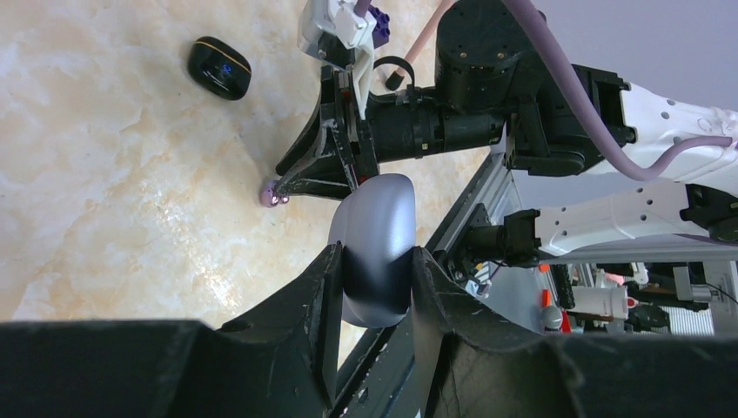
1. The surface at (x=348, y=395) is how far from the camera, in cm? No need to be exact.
42 centimetres
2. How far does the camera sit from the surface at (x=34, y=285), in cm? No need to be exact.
23 centimetres
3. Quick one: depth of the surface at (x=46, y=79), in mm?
242 millimetres
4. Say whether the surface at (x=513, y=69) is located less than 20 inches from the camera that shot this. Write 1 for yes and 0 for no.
1
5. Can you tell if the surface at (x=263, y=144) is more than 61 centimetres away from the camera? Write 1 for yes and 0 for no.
0
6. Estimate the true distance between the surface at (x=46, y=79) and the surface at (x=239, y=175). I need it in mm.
146 millimetres
